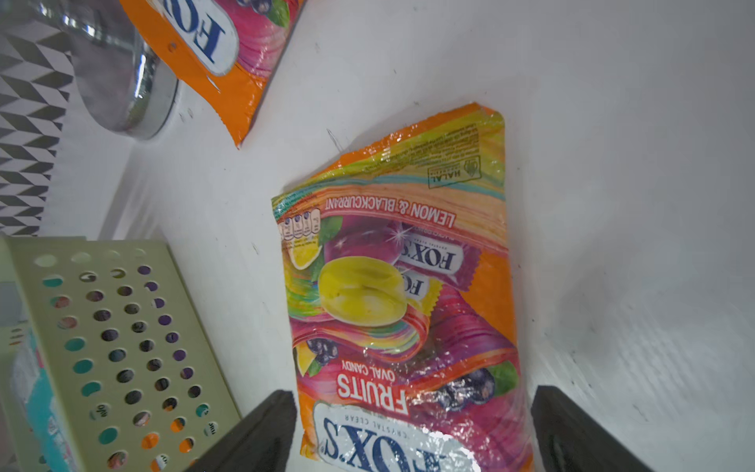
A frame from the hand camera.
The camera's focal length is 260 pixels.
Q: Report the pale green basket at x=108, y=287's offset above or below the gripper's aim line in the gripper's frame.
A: 0.8 inches down.
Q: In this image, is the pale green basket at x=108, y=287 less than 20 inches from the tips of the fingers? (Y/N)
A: Y.
